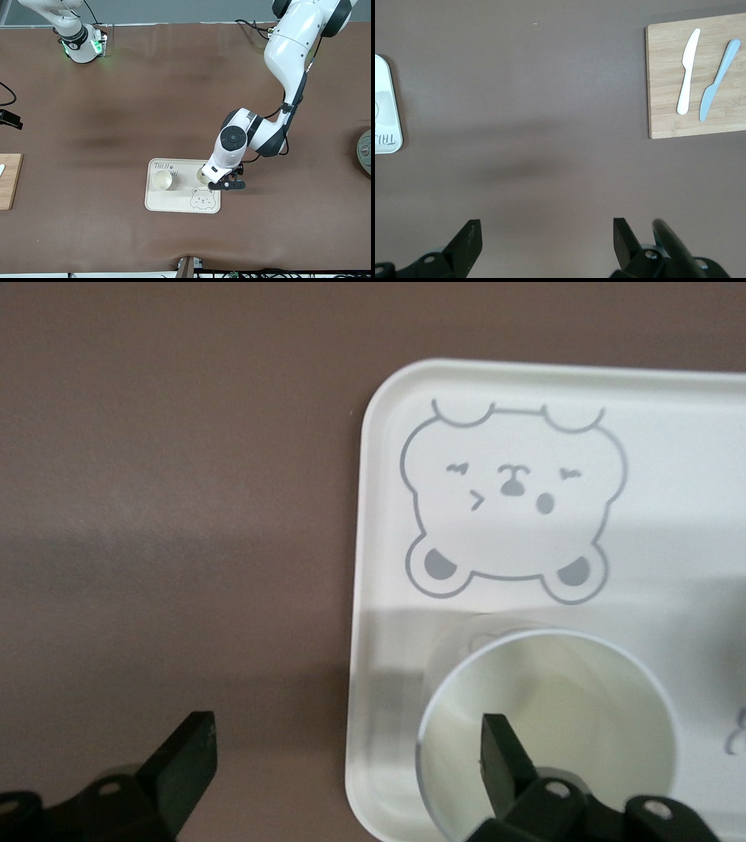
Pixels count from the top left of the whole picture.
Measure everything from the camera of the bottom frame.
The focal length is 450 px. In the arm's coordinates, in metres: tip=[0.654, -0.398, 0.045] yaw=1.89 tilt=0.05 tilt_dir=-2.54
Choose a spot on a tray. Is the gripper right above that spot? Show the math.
Tray: at (380, 620)
Where the gripper would land: (355, 696)
Error right in the picture ~ 0.012 m
Error up in the picture ~ 0.035 m
Picture right, in the arm's axes = (cos(yaw), sin(yaw)) = (cos(1.89), sin(1.89)) = (-0.314, 0.949)
Picture up, in the arm's axes = (-sin(yaw), cos(yaw)) = (-0.949, -0.314)
Move = error right * picture right + error up * picture up = 0.012 * (-0.314, 0.949) + 0.035 * (-0.949, -0.314) = (-0.037, 0.000) m
New position = tip + move = (0.654, -0.398) + (-0.037, 0.000) = (0.617, -0.398) m
Length of the move = sqrt((-0.037)**2 + 0.000**2) = 0.037 m
Lined up (within 0.02 m)? 0.037 >= 0.02, so no
